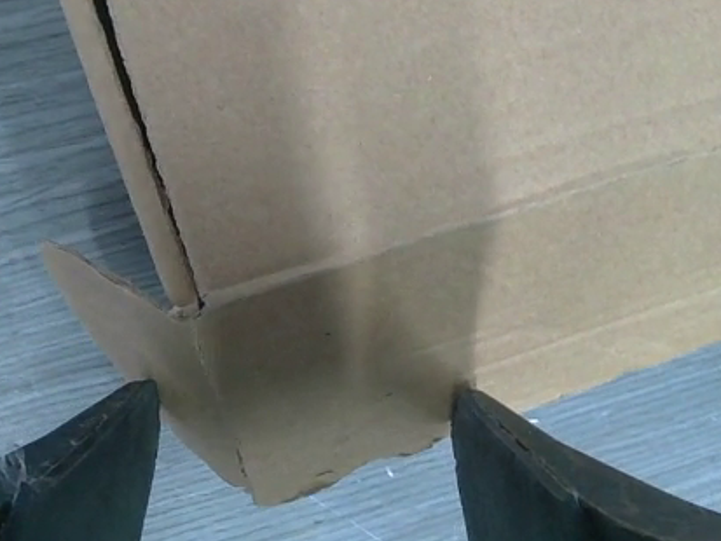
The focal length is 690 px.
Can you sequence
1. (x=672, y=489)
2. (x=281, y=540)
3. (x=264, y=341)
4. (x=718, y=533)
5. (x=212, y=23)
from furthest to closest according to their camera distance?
1. (x=672, y=489)
2. (x=281, y=540)
3. (x=264, y=341)
4. (x=212, y=23)
5. (x=718, y=533)

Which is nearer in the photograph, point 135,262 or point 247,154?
point 247,154

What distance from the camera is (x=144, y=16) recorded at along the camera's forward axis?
0.097m

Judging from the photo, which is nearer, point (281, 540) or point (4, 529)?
point (4, 529)

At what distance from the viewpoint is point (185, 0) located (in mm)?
98

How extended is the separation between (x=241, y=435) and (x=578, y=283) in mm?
73

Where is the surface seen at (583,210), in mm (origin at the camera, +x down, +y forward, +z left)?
(-11, 127, -40)

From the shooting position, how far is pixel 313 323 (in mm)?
122

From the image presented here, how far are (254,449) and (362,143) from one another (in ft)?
0.213

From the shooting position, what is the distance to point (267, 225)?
0.361 feet

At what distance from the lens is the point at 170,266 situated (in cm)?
11.1

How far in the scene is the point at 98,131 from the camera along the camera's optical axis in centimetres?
16.1

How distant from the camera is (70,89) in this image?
158 millimetres

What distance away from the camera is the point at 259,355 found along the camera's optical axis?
122 mm

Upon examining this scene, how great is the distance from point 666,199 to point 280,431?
0.086 m

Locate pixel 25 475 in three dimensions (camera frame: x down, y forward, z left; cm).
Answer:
(2.8, 8.8, 4.6)

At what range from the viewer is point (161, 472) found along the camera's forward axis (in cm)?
18.1

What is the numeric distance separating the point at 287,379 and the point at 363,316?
19mm

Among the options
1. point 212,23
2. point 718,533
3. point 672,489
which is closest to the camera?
point 718,533

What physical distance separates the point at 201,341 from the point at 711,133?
0.099 m

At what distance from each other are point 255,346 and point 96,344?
0.229ft

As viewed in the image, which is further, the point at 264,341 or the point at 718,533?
the point at 264,341

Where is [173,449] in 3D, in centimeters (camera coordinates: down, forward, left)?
(4.9, 18.2, 5.1)
